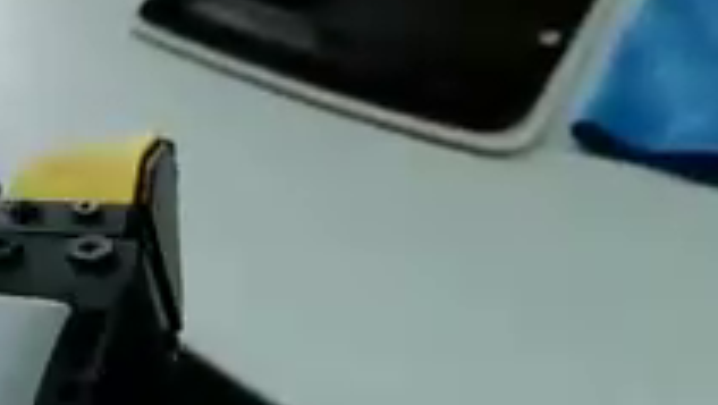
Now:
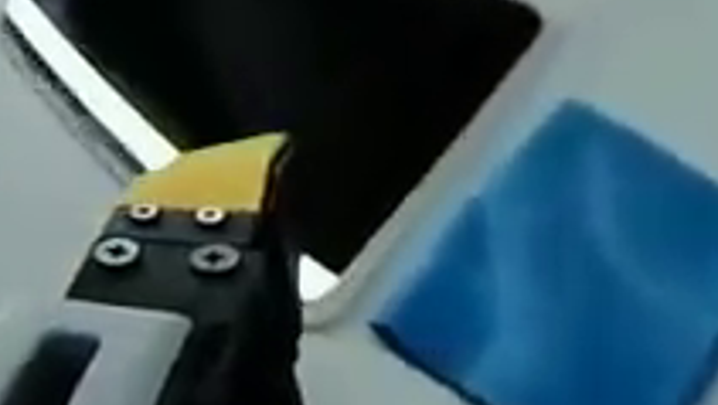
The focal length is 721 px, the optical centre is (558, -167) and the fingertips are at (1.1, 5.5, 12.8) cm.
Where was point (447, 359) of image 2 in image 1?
[643, 132]
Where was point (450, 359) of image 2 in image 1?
[646, 131]
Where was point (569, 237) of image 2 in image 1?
[705, 41]
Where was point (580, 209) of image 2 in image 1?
[705, 24]
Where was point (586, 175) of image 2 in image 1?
[701, 3]
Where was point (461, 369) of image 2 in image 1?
[657, 135]
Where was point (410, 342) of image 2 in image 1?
[611, 128]
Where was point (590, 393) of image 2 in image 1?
out of view
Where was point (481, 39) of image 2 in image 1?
out of view
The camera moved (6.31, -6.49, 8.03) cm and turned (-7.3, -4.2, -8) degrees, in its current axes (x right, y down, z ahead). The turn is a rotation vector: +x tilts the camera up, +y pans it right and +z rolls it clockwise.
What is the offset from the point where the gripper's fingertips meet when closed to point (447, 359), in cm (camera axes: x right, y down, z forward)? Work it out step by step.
Same point in image 1: (643, 132)
Lens distortion: too large to triangulate
Estimated depth ≈ 15.5 cm
Right of the camera ≈ -3.0 cm
Down from the camera ≈ 14.2 cm
Offset = (right, down, depth) - fingertips = (-3.0, 14.2, 15.5) - (1.1, 5.5, 12.8) = (-4.1, 8.7, 2.7) cm
If I closed now, would that point be between the fingertips? no
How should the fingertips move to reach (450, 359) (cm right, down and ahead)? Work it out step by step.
Same point in image 1: (646, 131)
Lens distortion: too large to triangulate
Estimated depth ≈ 15.5 cm
Right of the camera ≈ -2.9 cm
Down from the camera ≈ 14.2 cm
Offset = (right, down, depth) - fingertips = (-2.9, 14.2, 15.5) - (1.1, 5.5, 12.8) = (-4.0, 8.7, 2.7) cm
If I closed now, would that point be between the fingertips? no
